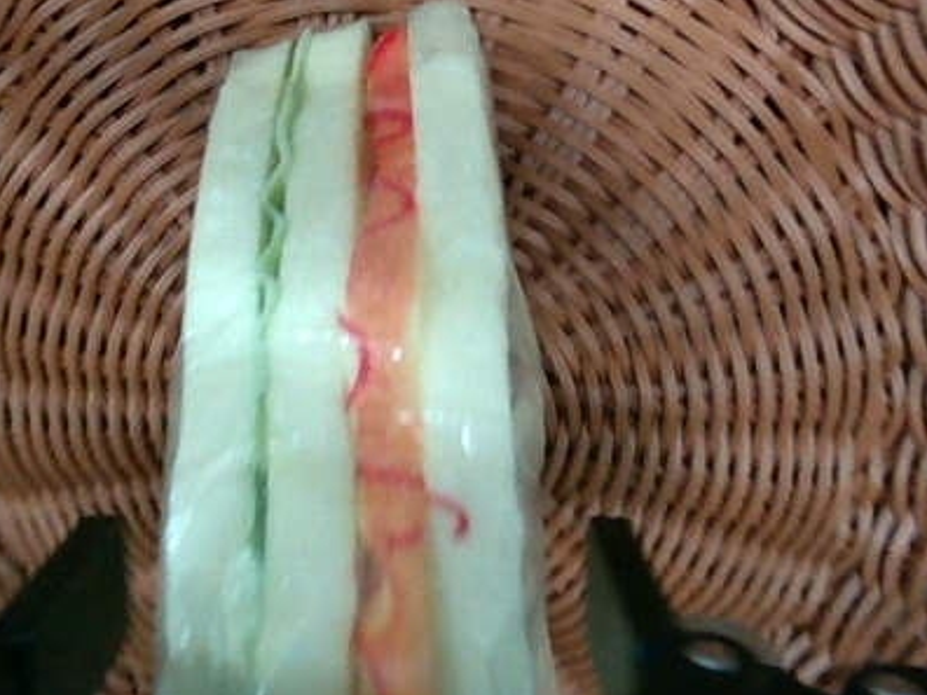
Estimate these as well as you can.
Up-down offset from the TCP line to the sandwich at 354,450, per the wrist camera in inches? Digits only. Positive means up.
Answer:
1.2
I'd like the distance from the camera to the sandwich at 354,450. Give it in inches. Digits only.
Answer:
4.9
